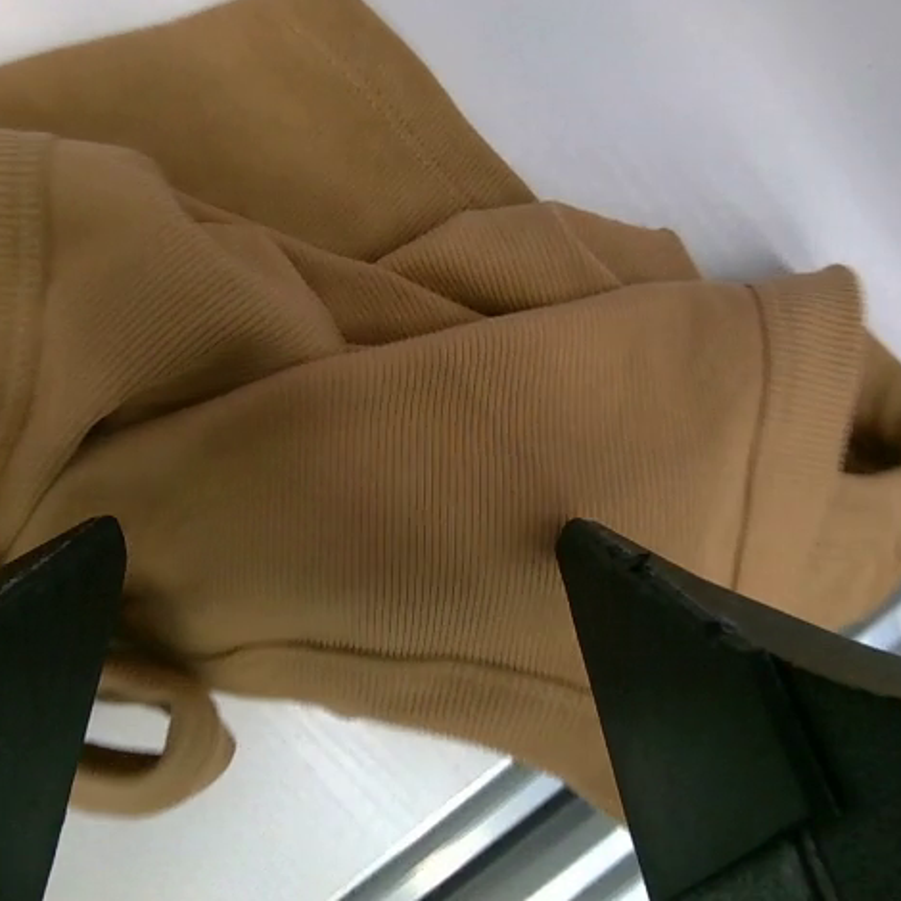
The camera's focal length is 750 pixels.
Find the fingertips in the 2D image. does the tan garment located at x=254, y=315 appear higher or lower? higher
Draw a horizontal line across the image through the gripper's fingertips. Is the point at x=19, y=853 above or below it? below
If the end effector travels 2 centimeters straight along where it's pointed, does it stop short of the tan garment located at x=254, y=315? yes
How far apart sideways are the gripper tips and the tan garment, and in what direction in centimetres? left by 1.9
